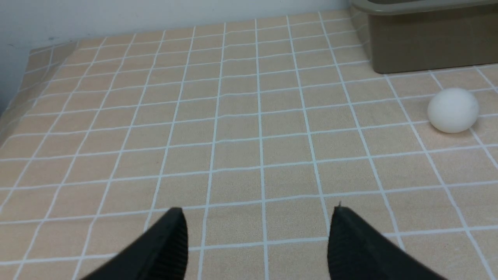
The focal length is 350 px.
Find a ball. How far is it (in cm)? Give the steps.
Position in the image: (453, 110)
Edge pixels: (453, 87), (453, 133)
Apparent span = 133 − 87 = 46 px
Real span ≈ 4.0 cm
Depth = focal length × real span / apparent span = 350 × 4.0 / 46 = 30.4 cm
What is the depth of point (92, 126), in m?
0.39
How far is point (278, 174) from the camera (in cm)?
29.3
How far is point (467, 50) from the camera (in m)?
0.37
